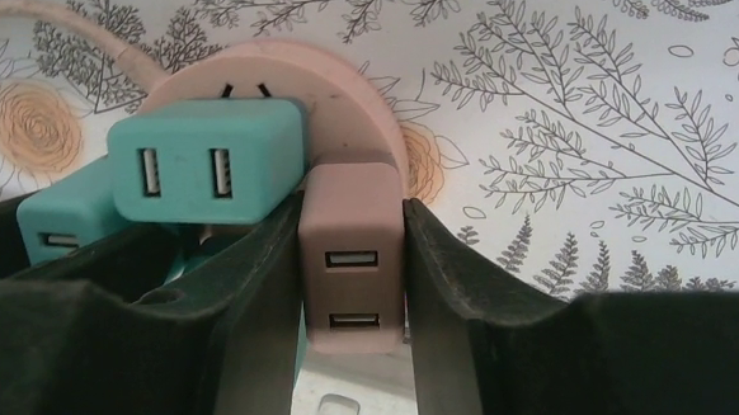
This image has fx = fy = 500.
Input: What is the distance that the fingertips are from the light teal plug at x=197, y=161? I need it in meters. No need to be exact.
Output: 0.05 metres
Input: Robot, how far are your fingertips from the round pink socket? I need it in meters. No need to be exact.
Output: 0.03 metres
